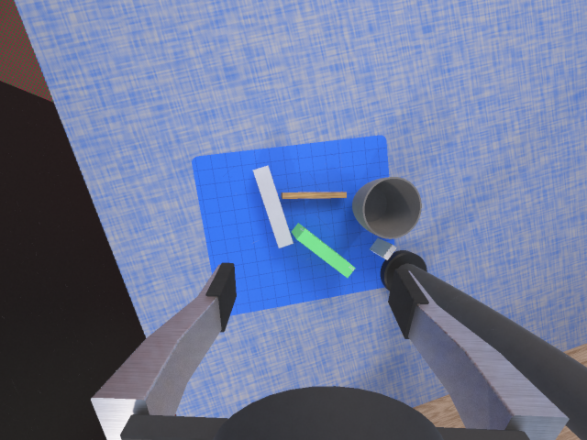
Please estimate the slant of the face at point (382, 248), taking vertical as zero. 1 deg.
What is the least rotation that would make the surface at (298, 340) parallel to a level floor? 0 deg.
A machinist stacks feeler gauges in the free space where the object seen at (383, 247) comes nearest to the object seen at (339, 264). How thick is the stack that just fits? 0.056 m.
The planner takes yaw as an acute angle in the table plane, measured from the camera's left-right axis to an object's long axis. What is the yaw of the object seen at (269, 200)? 72 deg.
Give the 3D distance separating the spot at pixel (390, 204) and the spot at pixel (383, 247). 0.083 m.
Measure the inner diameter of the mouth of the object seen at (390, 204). 0.093 m.
